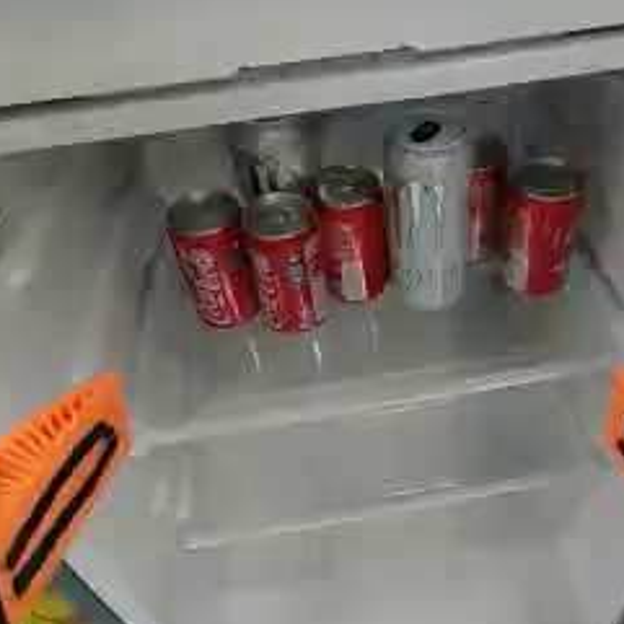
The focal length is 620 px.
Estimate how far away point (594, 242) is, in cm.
53.2
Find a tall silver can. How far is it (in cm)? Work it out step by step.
Location: (433, 221)
Endpoints: (389, 213), (467, 213)
Size in pixels = 467 - 389 = 78 px
Physical size: about 5.5 cm
Distance from the camera = focal length * physical size / size in pixels = 620 * 5.5 / 78 = 43.7 cm
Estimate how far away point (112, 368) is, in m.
0.435
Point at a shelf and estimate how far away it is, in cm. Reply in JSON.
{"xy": [407, 392], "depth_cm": 46.0}
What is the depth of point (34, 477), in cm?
13.4
